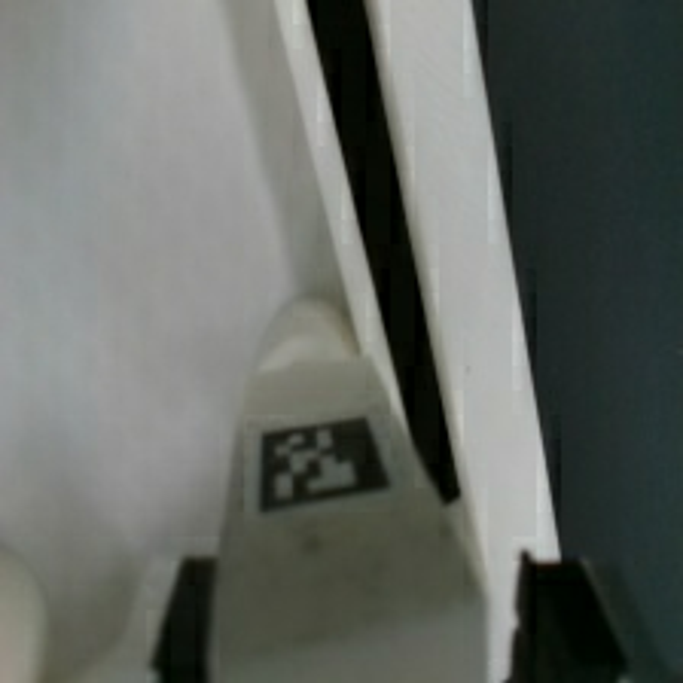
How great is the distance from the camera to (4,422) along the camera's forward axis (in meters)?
0.149

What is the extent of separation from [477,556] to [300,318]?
0.064m

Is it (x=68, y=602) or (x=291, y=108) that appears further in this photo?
(x=68, y=602)

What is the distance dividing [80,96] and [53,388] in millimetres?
51

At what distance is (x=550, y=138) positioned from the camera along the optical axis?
0.147 meters

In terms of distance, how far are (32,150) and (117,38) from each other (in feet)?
0.102

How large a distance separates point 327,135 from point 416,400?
55 mm

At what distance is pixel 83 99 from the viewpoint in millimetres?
136

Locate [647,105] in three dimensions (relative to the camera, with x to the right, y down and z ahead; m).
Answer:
(0.092, -0.040, 0.147)

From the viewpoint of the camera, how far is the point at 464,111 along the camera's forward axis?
0.117 m

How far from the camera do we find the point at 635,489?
0.546ft

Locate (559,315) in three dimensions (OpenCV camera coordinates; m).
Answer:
(0.069, -0.004, 0.156)

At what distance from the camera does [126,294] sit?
145mm

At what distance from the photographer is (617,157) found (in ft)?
0.488

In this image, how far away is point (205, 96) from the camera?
0.450 ft

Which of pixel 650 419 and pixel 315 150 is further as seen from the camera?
pixel 650 419

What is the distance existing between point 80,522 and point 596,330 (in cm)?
17.0

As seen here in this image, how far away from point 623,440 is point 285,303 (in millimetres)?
116

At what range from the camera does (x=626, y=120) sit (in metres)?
0.147

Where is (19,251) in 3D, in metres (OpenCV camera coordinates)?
(-0.096, -0.014, 0.142)
